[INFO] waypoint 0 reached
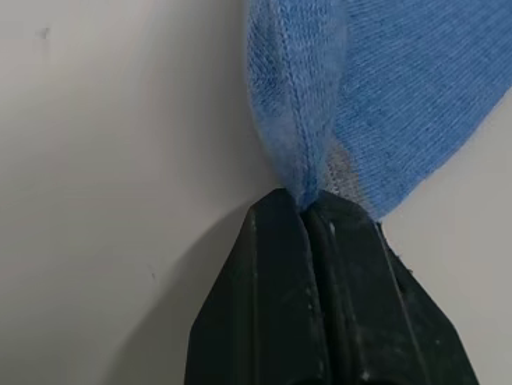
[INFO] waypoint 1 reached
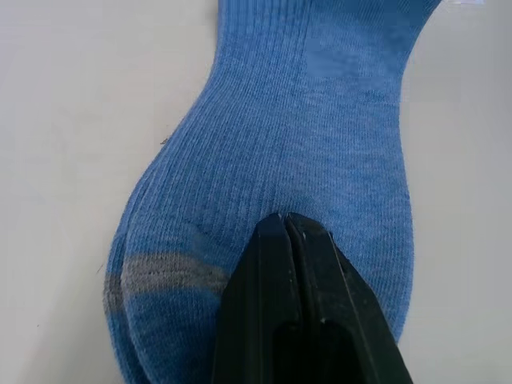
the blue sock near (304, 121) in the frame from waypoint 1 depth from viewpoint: 111mm
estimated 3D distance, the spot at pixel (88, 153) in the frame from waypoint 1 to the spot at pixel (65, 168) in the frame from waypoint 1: 9mm
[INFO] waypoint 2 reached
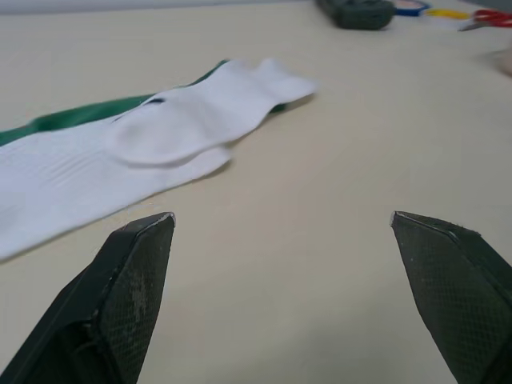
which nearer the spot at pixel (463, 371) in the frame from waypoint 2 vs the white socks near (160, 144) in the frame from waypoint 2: the spot at pixel (463, 371) in the frame from waypoint 2
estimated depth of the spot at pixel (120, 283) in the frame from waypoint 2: 62mm
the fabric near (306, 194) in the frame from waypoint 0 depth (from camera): 84mm
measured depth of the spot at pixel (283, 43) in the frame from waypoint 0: 88mm
